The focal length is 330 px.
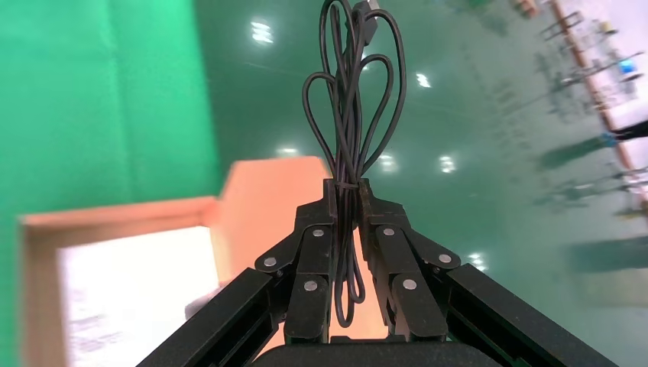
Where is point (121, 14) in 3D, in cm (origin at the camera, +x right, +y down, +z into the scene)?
(-26.2, -22.0, 42.1)

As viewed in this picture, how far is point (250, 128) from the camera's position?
0.484m

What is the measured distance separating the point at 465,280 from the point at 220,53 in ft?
1.633

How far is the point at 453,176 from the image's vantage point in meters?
0.765

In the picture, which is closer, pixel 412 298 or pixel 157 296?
pixel 412 298

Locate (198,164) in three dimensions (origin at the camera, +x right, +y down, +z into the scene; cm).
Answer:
(-16.3, -3.0, 42.5)

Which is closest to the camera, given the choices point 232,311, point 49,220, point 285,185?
point 232,311

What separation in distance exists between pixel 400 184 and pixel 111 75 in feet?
1.534

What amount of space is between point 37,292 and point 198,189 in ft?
0.590

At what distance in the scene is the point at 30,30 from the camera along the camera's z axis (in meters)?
0.356

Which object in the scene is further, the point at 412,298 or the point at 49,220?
the point at 49,220

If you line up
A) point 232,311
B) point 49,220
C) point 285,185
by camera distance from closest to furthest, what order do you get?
point 232,311
point 49,220
point 285,185

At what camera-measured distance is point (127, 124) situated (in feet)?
1.280

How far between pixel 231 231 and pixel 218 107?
186mm

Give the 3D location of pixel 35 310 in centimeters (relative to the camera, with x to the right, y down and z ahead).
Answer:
(-26.2, 11.1, 29.8)

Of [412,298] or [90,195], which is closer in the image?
[412,298]

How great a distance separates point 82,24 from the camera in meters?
0.390

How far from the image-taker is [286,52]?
0.576 meters

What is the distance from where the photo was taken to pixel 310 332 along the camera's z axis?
76mm

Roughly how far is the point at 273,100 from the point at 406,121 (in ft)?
1.036

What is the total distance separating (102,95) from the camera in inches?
15.06

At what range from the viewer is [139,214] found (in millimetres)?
357
